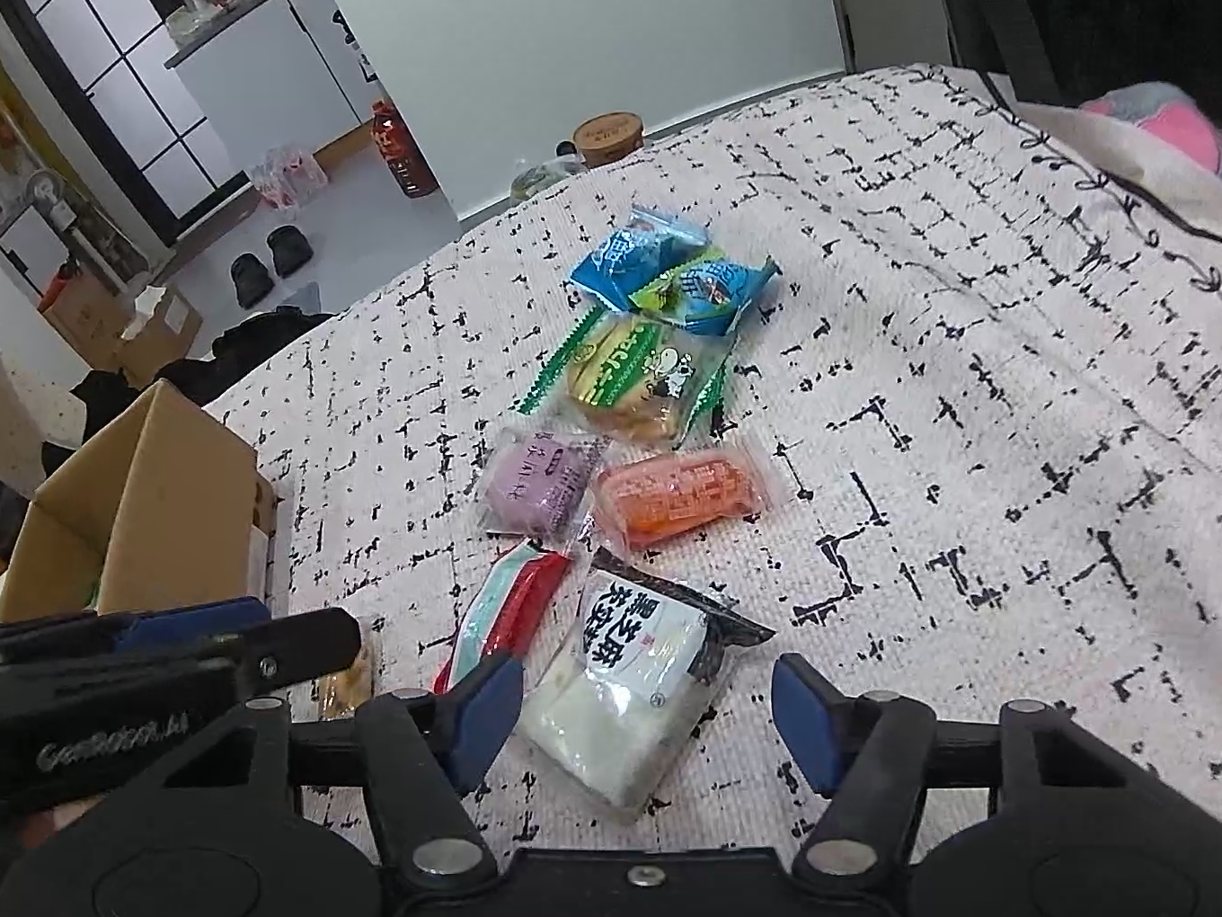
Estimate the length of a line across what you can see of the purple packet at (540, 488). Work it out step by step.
Actual size: about 4.3 cm
Endpoints: (535, 538), (547, 430)
Size in pixels = sqrt((547 - 535)^2 + (538 - 430)^2) = 109 px
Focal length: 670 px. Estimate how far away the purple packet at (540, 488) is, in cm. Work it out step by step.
Distance = focal length * actual size / size in pixels = 670 * 4.3 / 109 = 26.4 cm
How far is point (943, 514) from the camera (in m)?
0.21
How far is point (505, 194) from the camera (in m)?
1.28
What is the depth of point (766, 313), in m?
0.28
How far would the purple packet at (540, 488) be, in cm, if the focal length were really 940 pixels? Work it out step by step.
Distance = focal length * actual size / size in pixels = 940 * 4.3 / 109 = 37.1 cm
